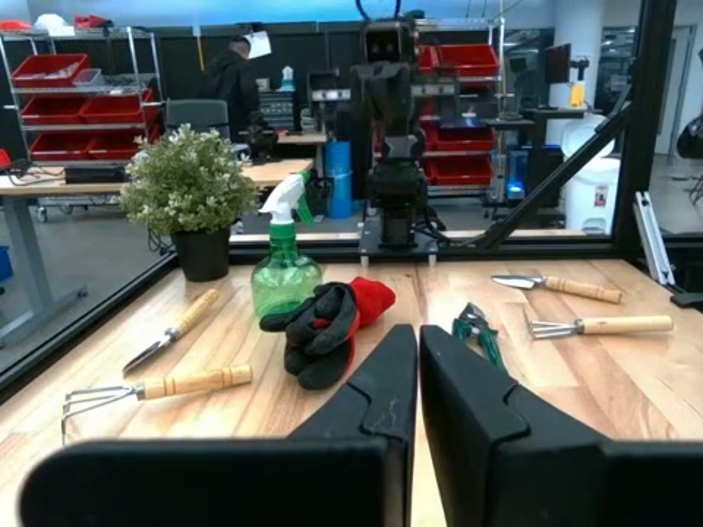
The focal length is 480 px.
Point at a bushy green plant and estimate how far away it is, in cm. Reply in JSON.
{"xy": [188, 195], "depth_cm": 61.7}
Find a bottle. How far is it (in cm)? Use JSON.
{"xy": [286, 275], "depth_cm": 52.0}
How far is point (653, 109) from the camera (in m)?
0.68
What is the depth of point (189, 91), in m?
4.73
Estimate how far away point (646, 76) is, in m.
0.67
